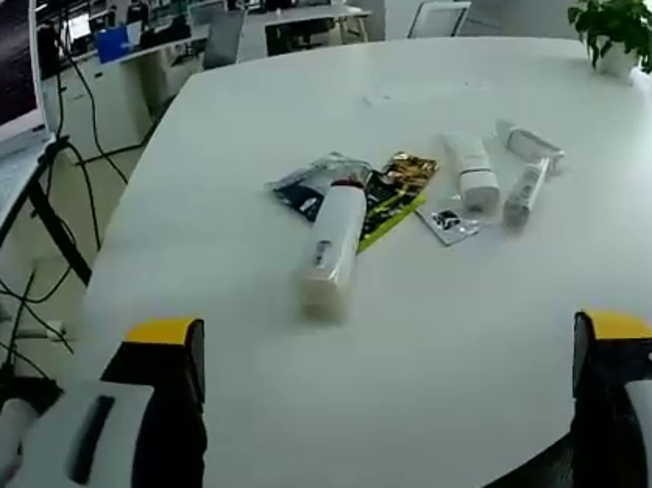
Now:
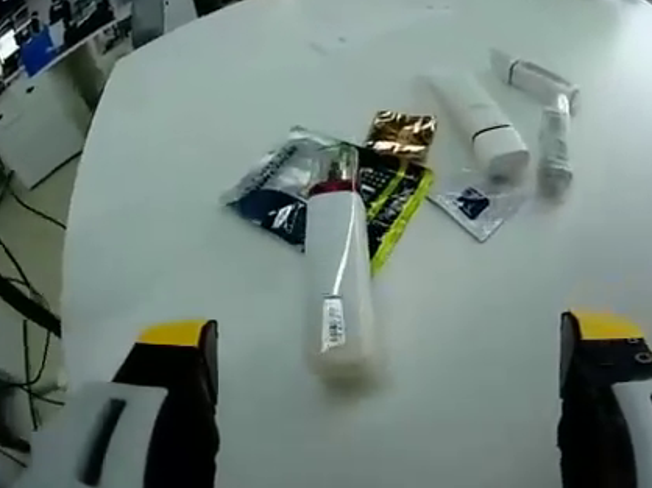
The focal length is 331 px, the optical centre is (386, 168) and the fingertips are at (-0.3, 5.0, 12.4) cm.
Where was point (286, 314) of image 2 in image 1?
[288, 266]
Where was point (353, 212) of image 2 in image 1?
[357, 202]
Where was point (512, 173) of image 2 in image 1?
[486, 206]
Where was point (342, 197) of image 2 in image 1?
[352, 190]
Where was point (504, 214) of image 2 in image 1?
[471, 231]
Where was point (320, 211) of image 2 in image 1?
[333, 197]
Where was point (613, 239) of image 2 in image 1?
[559, 264]
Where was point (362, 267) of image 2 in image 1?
[351, 234]
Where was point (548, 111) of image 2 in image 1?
[528, 166]
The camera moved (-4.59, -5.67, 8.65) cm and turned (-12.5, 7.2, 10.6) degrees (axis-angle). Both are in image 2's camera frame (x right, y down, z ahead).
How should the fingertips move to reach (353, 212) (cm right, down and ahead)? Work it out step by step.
In image 1: (357, 202)
Lens distortion: small
Corrected for the turn = (357, 202) rotated by (12.5, -7.2, -10.6) degrees = (315, 139)
Parallax in y = 139 - 212 = -73 px
Pixels from centre = 139 - 168 = -29 px
Depth = (focal length * move down - pixels from centre * move ahead) / parallax = (331 * (-5.67) - (-29) * 8.65) / (-73) = (-1876.77 - (-250.85)) / (-73) = -1625.92 / (-73) = 22.3 cm
Right of the camera = (x - centre x) * depth / focal length = (353 - 386) * 22.3 / 331 = -2.2 cm
Down from the camera = (y - centre y) * depth / focal length = (212 - 168) * 22.3 / 331 = 3.0 cm
Offset = (right, down, depth) - fingertips = (-2.2, 3.0, 22.3) - (-0.3, 5.0, 12.4) = (-1.9, -2.0, 9.9) cm
Would the fingertips close on that exact spot? no
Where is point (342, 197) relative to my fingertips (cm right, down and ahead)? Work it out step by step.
In image 1: (352, 190)
Lens distortion: small
Corrected for the turn = (352, 190) rotated by (12.5, -7.2, -10.6) degrees = (307, 127)
Parallax in y = 127 - 197 = -70 px
Pixels from centre = 127 - 168 = -41 px
Depth = (focal length * move down - pixels from centre * move ahead) / parallax = (331 * (-5.67) - (-41) * 8.65) / (-70) = (-1876.77 - (-354.65)) / (-70) = -1522.12 / (-70) = 21.7 cm
Right of the camera = (x - centre x) * depth / focal length = (342 - 386) * 21.7 / 331 = -2.9 cm
Down from the camera = (y - centre y) * depth / focal length = (197 - 168) * 21.7 / 331 = 1.9 cm
Offset = (right, down, depth) - fingertips = (-2.9, 1.9, 21.7) - (-0.3, 5.0, 12.4) = (-2.6, -3.1, 9.3) cm
Would the fingertips close on that exact spot? no
